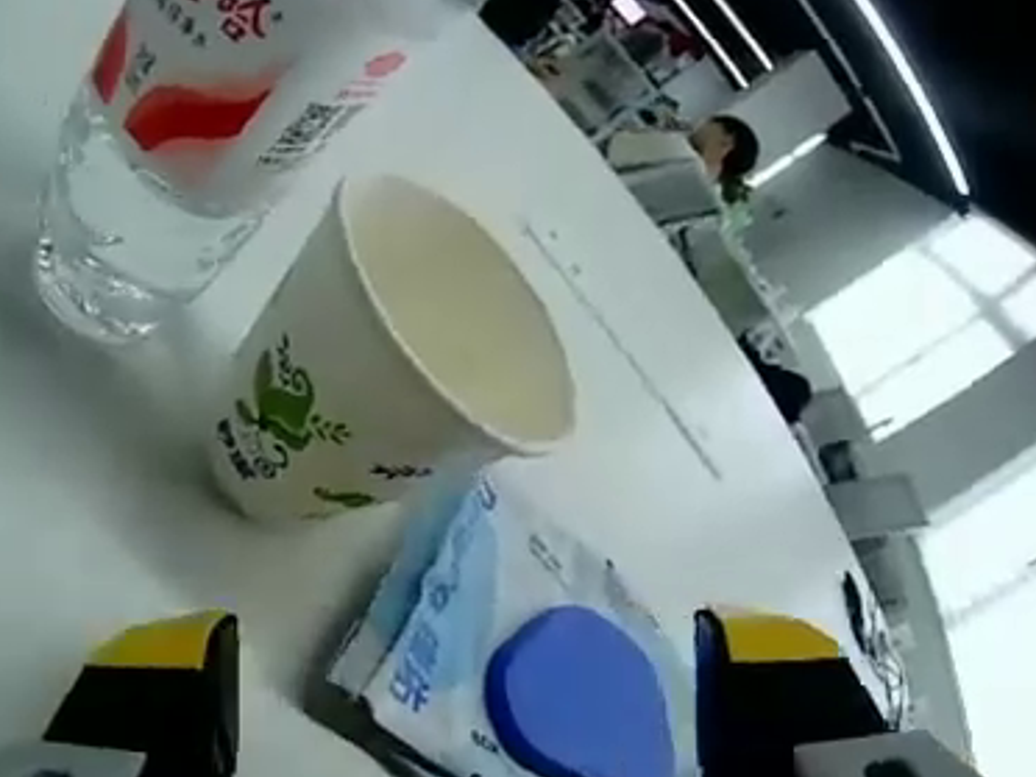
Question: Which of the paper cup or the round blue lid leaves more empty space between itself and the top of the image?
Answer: the round blue lid

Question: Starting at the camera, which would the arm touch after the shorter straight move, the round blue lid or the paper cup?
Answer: the paper cup

